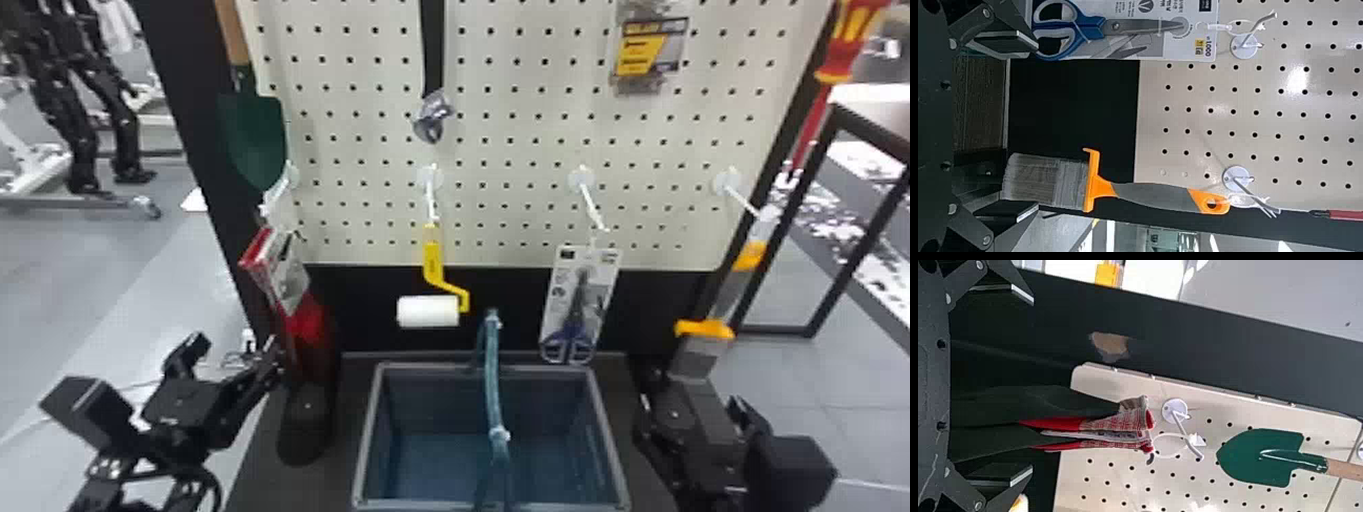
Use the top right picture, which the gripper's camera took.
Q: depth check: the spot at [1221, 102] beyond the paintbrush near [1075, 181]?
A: yes
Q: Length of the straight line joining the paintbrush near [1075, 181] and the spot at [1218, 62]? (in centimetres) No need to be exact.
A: roughly 31 centimetres
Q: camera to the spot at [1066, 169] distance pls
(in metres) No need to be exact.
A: roughly 0.30 metres
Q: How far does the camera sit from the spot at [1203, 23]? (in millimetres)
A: roughly 323 millimetres
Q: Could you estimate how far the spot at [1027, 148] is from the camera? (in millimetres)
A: roughly 453 millimetres
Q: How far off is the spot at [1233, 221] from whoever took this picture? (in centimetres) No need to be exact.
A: roughly 43 centimetres
